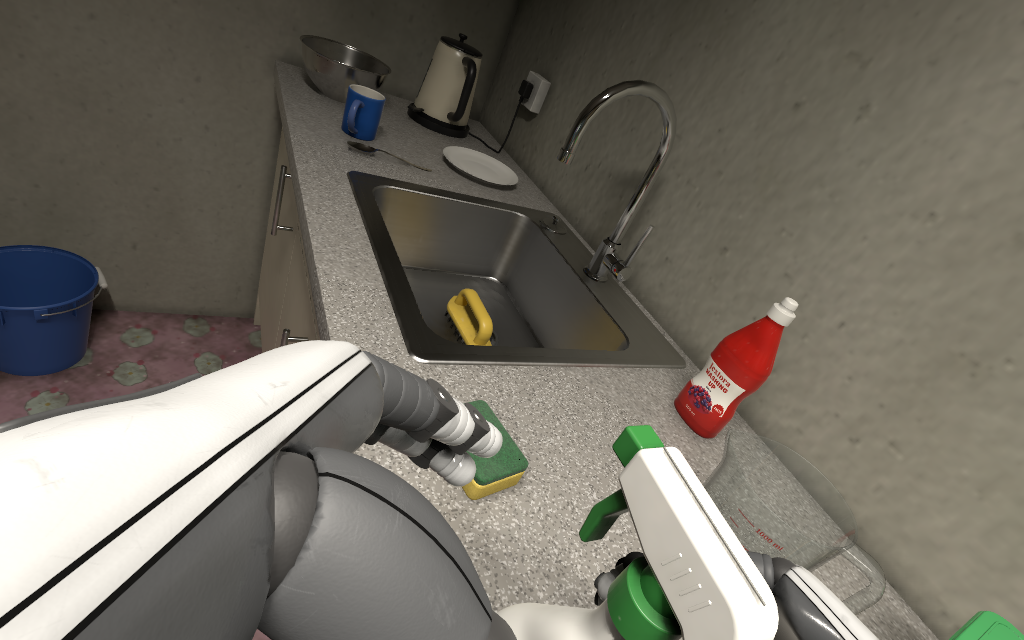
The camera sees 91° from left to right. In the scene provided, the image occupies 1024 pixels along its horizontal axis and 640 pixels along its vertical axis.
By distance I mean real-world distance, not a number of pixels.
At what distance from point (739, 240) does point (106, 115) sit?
155.5 cm

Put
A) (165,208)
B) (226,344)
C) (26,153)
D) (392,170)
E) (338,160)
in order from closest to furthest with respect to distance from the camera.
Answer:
(338,160) < (392,170) < (26,153) < (165,208) < (226,344)

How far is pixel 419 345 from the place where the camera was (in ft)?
2.108

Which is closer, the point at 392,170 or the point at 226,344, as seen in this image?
the point at 392,170

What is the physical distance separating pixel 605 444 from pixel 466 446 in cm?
47.6

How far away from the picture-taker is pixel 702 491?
0.212 m

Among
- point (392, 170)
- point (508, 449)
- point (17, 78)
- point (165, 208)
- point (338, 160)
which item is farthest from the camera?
point (165, 208)

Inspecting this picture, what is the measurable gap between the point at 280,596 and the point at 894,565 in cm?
80.2

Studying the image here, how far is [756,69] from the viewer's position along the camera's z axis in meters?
0.835

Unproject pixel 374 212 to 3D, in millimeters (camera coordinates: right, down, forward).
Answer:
(-239, -187, 881)

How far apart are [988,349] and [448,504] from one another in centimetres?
61.8

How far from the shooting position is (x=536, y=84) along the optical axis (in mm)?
1348

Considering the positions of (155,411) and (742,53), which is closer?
(155,411)

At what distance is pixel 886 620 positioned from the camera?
22.87 inches

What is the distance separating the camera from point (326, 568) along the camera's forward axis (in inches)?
2.89

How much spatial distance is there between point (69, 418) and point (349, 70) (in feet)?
4.332

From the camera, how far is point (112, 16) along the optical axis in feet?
3.928

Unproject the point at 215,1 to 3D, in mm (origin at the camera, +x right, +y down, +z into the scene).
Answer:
(-730, -785, 1250)

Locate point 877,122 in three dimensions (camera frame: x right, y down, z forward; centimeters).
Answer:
(48.9, -26.4, 67.9)

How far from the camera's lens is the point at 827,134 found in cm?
73.3

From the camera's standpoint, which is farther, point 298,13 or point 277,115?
point 277,115

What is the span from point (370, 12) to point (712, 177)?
1.066 m

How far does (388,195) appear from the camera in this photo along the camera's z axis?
1.001 m
